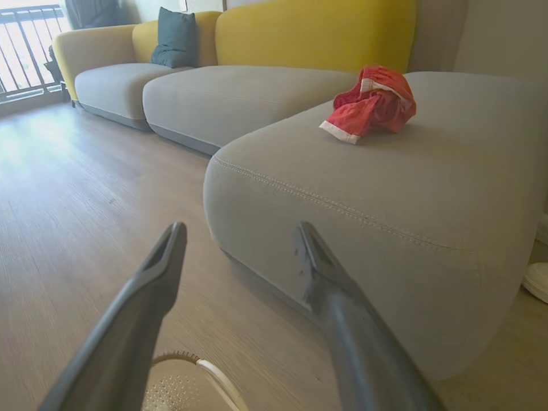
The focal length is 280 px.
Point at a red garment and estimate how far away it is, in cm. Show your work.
Pixel: (375, 104)
Edges: (341, 140), (403, 76)
Span in pixels = √((403 − 341)² + (140 − 76)²) = 89 px
Physical span ≈ 15.2 cm
Distance from the camera = focal length × physical span ÷ span in pixels = 280 × 15.2 ÷ 89 = 47.8 cm
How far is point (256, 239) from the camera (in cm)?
54.9
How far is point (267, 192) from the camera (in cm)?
49.2
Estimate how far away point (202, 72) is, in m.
1.46
